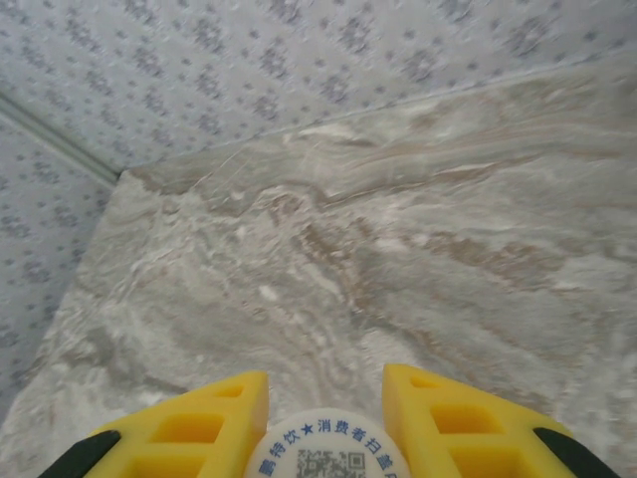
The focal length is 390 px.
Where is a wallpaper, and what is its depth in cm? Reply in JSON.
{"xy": [144, 80], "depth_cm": 57.1}
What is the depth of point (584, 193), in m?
0.346
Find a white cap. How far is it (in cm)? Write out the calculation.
Pixel: (321, 442)
Endpoints: (259, 443), (393, 443)
Size in the image = 393 - 259 = 134 px
Actual size ≈ 2.4 cm
Distance = focal length × actual size / size in the image = 390 × 2.4 / 134 = 7.0 cm
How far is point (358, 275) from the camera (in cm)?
41.5
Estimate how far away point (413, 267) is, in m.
0.390
